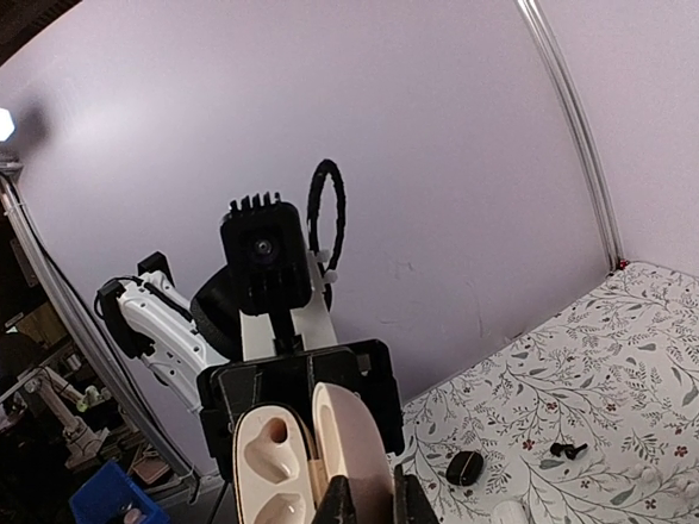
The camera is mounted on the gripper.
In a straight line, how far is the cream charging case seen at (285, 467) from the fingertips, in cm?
The gap is 2.5 cm.
